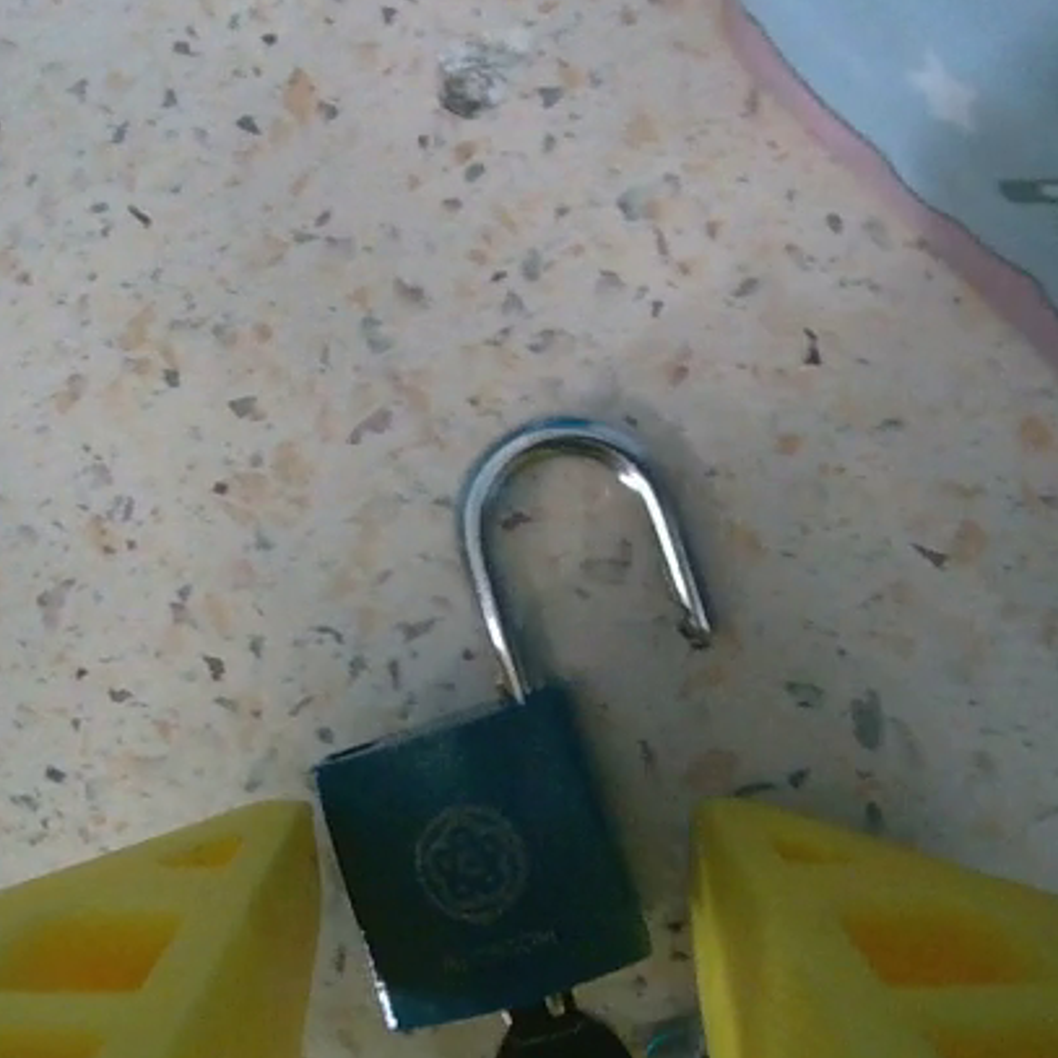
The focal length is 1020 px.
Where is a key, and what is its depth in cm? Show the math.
Location: (560, 1046)
Edges: (503, 1039), (622, 1039)
Size in the image = 622 - 503 = 119 px
Real size ≈ 1.1 cm
Depth = focal length × real size / size in the image = 1020 × 1.1 / 119 = 9.4 cm
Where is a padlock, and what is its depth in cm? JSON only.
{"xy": [477, 851], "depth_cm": 9.2}
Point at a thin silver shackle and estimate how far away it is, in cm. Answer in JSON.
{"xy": [541, 438], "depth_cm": 9.8}
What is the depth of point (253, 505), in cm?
10.4
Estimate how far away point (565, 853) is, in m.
0.09
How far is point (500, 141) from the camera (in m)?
0.10
